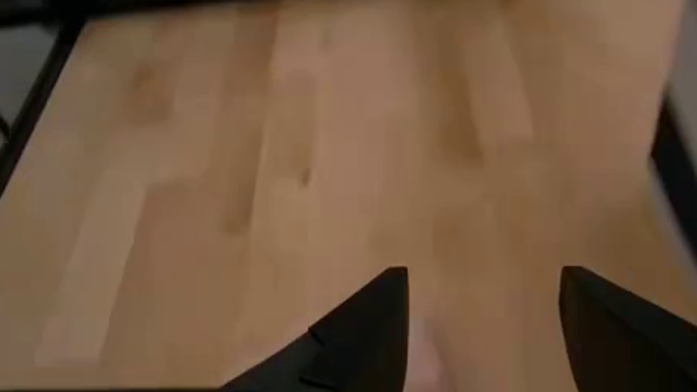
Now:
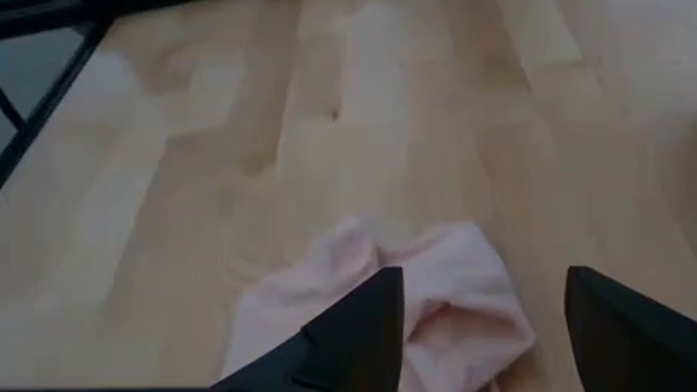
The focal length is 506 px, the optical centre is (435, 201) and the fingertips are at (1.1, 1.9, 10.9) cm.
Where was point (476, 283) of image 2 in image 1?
[417, 388]
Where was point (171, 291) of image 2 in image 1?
[162, 358]
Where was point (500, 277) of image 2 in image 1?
[437, 382]
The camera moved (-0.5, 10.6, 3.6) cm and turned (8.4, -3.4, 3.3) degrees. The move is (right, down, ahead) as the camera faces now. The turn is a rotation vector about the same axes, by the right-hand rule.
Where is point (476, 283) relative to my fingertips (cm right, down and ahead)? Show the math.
Match in image 1: (417, 388)
Lens distortion: small
Corrected for the turn = (417, 388) rotated by (-8.4, 3.4, -3.3) degrees = (461, 478)
Parallax in y = 478 − 283 = 195 px
Pixels from centre = 478 − 201 = 277 px
Depth = (focal length × move down − pixels from centre × move ahead) / parallax = (506 × 10.6 − 277 × 3.6) / 195 = (5363.6 − 997.2) / 195 = 4366.4 / 195 = 22.4 cm
Right of the camera = (x − centre x) × depth / focal length = (476 − 435) × 22.4 / 506 = 1.8 cm
Down from the camera = (y − centre y) × depth / focal length = (283 − 201) × 22.4 / 506 = 3.6 cm
Offset = (right, down, depth) − fingertips = (1.8, 3.6, 22.4) − (1.1, 1.9, 10.9) = (0.7, 1.7, 11.5) cm
Between the fingers? no
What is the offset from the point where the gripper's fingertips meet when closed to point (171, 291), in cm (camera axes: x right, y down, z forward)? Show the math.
Match in image 1: (162, 358)
Lens distortion: small
Corrected for the turn = (162, 358) rotated by (-8.4, 3.4, -3.3) degrees = (196, 453)
Parallax in y = 453 − 291 = 162 px
Pixels from centre = 453 − 201 = 252 px
Depth = (focal length × move down − pixels from centre × move ahead) / parallax = (506 × 10.6 − 252 × 3.6) / 162 = (5363.6 − 907.2) / 162 = 4456.4 / 162 = 27.5 cm
Right of the camera ≈ -14.5 cm
Down from the camera ≈ 4.9 cm
Offset = (right, down, depth) − fingertips = (-14.5, 4.9, 27.5) − (1.1, 1.9, 10.9) = (-15.6, 3.0, 16.6) cm
Between the fingers? no
